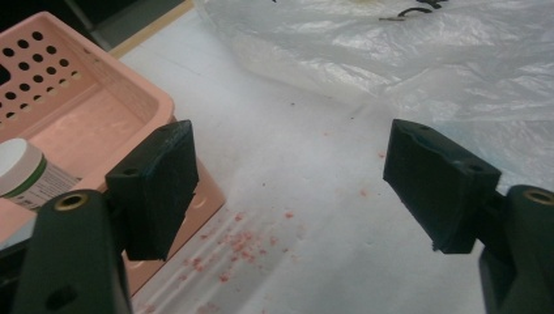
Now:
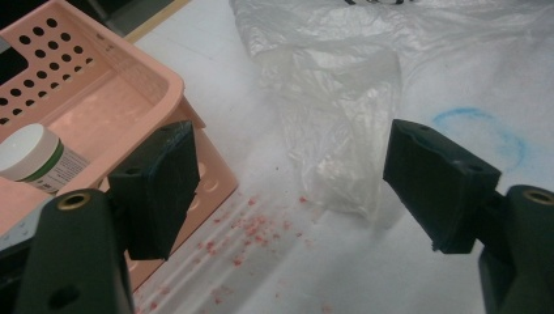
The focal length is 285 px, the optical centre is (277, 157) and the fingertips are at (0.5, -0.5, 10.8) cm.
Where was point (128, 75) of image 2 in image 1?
[115, 89]
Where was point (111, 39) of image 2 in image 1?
[97, 54]
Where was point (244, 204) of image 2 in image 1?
[232, 220]
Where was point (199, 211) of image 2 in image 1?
[187, 226]
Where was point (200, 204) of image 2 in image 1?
[188, 219]
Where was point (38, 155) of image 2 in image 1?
[21, 170]
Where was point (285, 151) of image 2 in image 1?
[272, 166]
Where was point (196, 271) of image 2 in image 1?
[182, 288]
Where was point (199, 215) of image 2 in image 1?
[186, 230]
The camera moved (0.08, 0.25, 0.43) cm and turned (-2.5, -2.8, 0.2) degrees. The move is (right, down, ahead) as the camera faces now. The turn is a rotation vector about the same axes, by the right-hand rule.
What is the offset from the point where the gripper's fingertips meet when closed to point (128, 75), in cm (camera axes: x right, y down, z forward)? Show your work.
Same point in image 1: (115, 89)
Lens distortion: small
Corrected for the turn = (115, 89) rotated by (2.5, 2.8, -0.2) degrees = (131, 78)
Disparity in x = 131 − 128 = 3 px, too small to triangulate
Estimated depth ≈ 25.2 cm
Right of the camera ≈ -13.3 cm
Down from the camera ≈ -7.4 cm
From the fingertips = (right, down, depth) − fingertips = (-13.3, -7.4, 25.2) − (0.5, -0.5, 10.8) = (-13.8, -6.9, 14.4) cm
Is that point where the fingertips would close? no
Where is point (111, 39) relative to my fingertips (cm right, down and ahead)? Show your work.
Same point in image 1: (97, 54)
Lens distortion: small
Corrected for the turn = (97, 54) rotated by (2.5, 2.8, -0.2) degrees = (113, 44)
Disparity in y = 44 − 39 = 5 px, too small to triangulate
Estimated depth ≈ 17.3 cm
Right of the camera = (x − centre x) × depth / focal length = (111 − 277) × 17.3 / 285 = -10.1 cm
Down from the camera = (y − centre y) × depth / focal length = (39 − 157) × 17.3 / 285 = -7.2 cm
From the fingertips = (right, down, depth) − fingertips = (-10.1, -7.2, 17.3) − (0.5, -0.5, 10.8) = (-10.6, -6.7, 6.5) cm
Is that point where the fingertips would close? no
